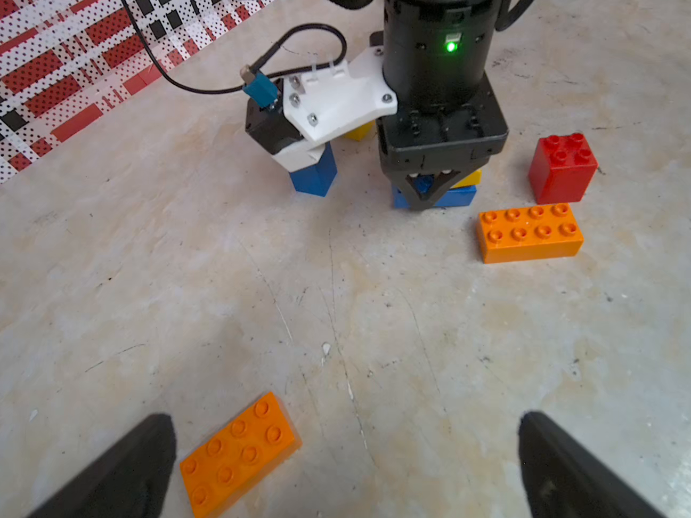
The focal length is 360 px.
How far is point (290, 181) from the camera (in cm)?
35.2
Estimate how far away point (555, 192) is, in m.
0.28
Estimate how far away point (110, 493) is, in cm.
7.2
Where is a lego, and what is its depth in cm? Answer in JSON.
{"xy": [232, 461], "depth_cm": 20.4}
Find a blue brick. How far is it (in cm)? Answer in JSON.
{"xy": [313, 179], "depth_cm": 32.1}
